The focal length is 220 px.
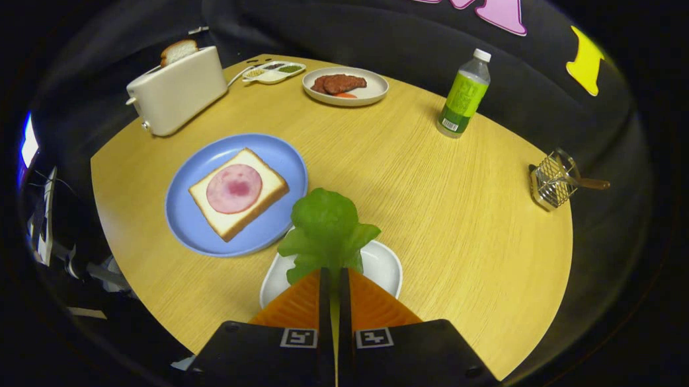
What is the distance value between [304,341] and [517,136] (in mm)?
633

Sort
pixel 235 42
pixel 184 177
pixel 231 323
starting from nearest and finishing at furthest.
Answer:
1. pixel 231 323
2. pixel 184 177
3. pixel 235 42

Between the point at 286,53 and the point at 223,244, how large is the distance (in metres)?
0.835

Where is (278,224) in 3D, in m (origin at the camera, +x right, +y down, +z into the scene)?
(-0.078, 0.043, 0.245)

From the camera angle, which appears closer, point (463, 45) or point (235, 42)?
point (463, 45)

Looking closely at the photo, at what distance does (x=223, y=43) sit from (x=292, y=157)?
991mm

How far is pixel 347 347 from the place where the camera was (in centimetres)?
6.7

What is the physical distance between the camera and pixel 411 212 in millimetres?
276

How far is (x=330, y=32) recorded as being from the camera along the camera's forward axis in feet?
1.691

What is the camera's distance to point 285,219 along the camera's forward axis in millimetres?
249

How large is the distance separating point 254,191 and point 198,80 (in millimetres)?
344

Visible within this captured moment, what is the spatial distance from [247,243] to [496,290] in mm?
323

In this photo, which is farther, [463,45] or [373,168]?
[463,45]

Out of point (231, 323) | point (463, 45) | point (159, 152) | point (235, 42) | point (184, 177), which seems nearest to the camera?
point (231, 323)

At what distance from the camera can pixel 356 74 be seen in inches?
19.07

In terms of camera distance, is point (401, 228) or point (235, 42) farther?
point (235, 42)

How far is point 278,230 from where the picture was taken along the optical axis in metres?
0.240

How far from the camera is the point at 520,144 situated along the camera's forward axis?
395 mm

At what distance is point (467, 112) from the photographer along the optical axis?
0.323 m

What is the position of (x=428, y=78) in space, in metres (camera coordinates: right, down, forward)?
(0.250, -0.385, 0.521)

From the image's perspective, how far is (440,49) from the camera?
1.380 feet

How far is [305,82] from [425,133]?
11.86 inches

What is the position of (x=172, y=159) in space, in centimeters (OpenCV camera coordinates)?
(-31.5, -7.0, 30.3)
